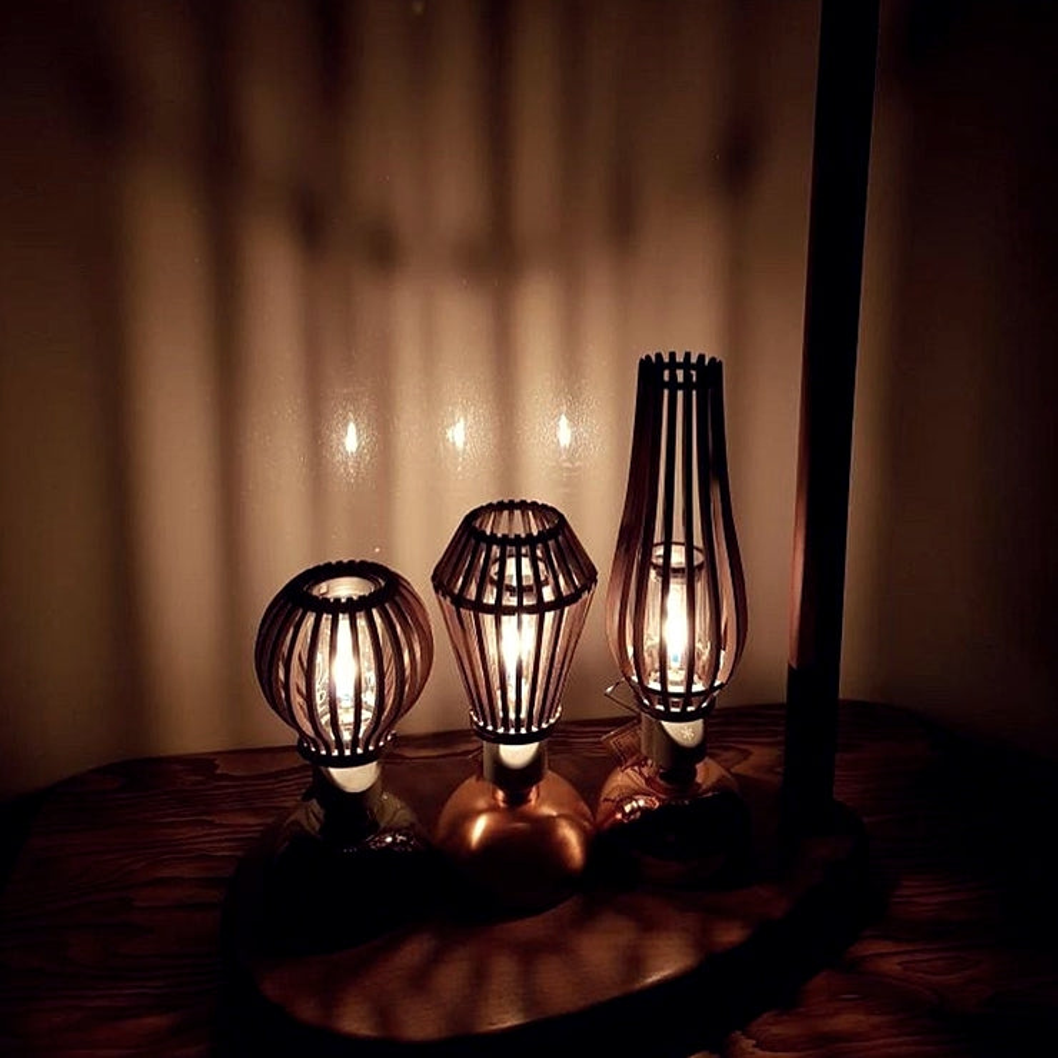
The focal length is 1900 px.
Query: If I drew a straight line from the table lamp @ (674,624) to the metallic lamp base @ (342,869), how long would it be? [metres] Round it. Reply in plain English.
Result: The distance from the table lamp @ (674,624) to the metallic lamp base @ (342,869) is 0.23 metres.
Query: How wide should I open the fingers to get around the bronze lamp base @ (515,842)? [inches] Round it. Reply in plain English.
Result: Edge to edge, the bronze lamp base @ (515,842) spans 3 inches.
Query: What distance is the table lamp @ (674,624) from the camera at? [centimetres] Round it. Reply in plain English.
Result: The distance between the lens and the table lamp @ (674,624) is 109 centimetres.
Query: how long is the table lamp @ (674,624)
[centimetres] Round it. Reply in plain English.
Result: The estimate for the length of the table lamp @ (674,624) is 30 centimetres.
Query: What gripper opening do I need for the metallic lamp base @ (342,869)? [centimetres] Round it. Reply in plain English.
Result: The real width of the metallic lamp base @ (342,869) is roughly 10 centimetres.
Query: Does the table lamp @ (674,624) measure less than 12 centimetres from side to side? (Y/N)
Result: Y
